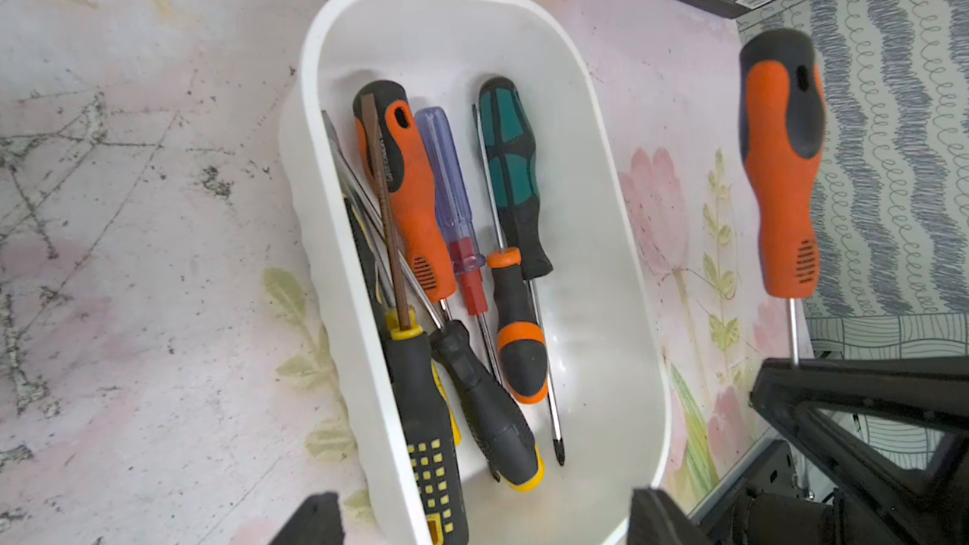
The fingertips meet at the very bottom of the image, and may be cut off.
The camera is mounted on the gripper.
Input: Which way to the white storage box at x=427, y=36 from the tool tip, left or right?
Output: To reach the white storage box, the hand has to go left.
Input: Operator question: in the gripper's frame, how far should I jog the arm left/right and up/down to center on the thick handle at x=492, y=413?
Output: Aligning the claw with the thick handle at x=492, y=413 in the end effector's frame takes 0.003 meters right and 0.096 meters down.
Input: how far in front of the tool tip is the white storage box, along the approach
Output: Looking down the gripper's axis, the fingertips are behind the white storage box by 0.207 meters.
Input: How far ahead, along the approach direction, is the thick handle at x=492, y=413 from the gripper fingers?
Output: Moving straight along its axis, the tool tip reaches the level of the thick handle at x=492, y=413 after 0.121 meters.
